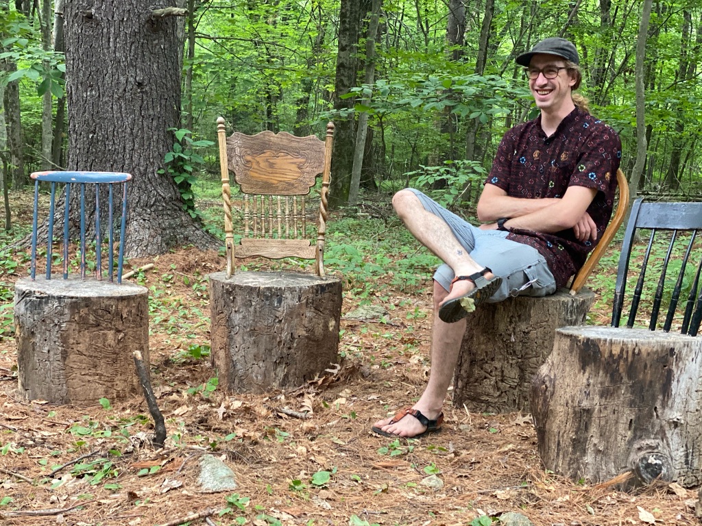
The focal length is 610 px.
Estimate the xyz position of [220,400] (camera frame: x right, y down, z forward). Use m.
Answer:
(-0.72, 0.75, 3.33)

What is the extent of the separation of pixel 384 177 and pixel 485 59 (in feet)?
20.8

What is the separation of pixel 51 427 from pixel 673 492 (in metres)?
2.69

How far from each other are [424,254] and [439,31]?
1590 centimetres

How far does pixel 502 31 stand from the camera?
571 inches

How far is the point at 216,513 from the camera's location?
6.68ft

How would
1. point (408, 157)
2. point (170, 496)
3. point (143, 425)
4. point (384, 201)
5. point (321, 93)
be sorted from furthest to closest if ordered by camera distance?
point (321, 93)
point (408, 157)
point (384, 201)
point (143, 425)
point (170, 496)

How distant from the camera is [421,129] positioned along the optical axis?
12.3 meters

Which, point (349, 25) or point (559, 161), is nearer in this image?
point (559, 161)

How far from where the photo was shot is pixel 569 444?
94.2 inches

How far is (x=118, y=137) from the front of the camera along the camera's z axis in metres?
5.56

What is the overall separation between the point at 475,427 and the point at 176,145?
4.04 m

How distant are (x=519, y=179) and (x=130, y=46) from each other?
13.0 feet

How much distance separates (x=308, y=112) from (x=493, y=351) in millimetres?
16949

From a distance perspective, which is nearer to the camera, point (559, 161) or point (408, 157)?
point (559, 161)

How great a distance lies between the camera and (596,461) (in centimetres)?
235

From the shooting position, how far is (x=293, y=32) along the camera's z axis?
13.2 metres

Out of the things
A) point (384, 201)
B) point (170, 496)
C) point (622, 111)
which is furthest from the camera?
point (384, 201)

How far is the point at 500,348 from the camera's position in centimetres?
317

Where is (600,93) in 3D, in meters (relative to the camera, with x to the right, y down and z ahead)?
(4.94, -3.36, 11.99)

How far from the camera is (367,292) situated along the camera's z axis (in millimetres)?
5781

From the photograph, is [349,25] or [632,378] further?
[349,25]

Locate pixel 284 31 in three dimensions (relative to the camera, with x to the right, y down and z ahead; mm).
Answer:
(-1429, -4960, 12961)
